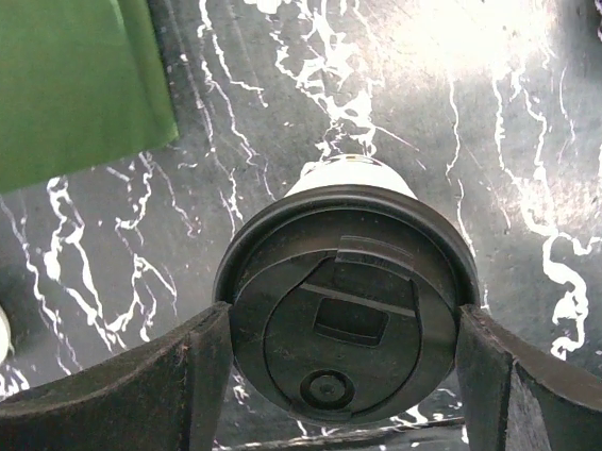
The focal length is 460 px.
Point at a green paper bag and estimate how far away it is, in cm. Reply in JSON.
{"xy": [43, 95], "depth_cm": 18.9}
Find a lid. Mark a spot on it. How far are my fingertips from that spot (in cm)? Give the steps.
Where the fingertips would meet: pixel (343, 314), depth ≈ 14.9 cm
Lid: pixel (346, 279), depth ≈ 13.2 cm
Ahead = object depth − fingertip depth = 13.2 − 14.9 = -1.7 cm
Right of the fingertips ≈ 0.2 cm
Down from the fingertips ≈ -1.2 cm
Straight-line distance = √(ahead² + right² + down²) = √((-1.7)² + 0.2² + (-1.2)²) = 2.1 cm
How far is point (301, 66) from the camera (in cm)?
28.8
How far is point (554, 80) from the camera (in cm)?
27.7
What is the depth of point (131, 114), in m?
0.25
